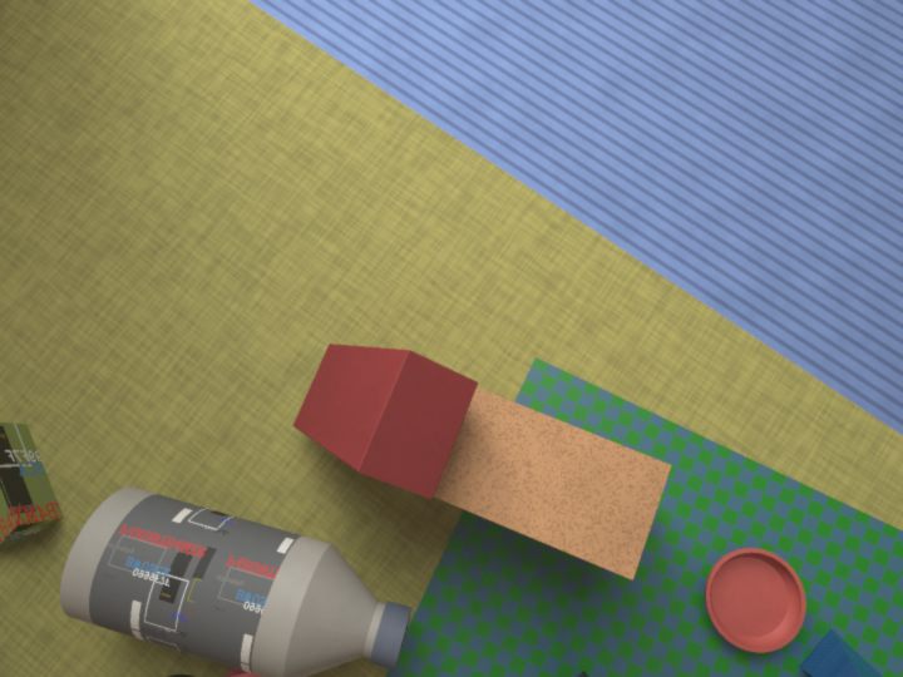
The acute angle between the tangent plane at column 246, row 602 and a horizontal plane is 9 deg.
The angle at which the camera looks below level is 79 deg.
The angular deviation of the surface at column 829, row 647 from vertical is 0 deg.
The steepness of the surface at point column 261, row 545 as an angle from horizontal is 56 deg.
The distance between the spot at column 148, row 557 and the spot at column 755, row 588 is 0.319 m.
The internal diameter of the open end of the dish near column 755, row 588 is 0.049 m.
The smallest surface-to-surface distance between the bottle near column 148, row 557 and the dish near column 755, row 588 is 0.160 m.
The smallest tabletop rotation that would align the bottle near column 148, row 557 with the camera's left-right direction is 15 deg.
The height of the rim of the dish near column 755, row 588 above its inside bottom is 0.008 m.
